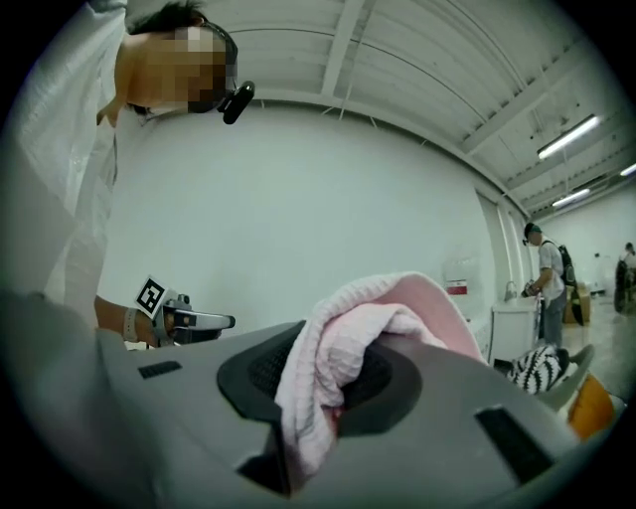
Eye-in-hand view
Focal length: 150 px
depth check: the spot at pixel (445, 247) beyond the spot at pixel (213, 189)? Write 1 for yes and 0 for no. 1
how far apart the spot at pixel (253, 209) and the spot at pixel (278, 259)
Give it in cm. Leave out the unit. 34.7
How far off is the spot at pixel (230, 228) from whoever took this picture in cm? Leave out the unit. 79.2
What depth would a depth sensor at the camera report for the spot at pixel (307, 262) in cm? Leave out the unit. 82.7
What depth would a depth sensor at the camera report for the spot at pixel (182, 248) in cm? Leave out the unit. 70.8
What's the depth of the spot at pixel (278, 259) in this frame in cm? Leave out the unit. 80.4
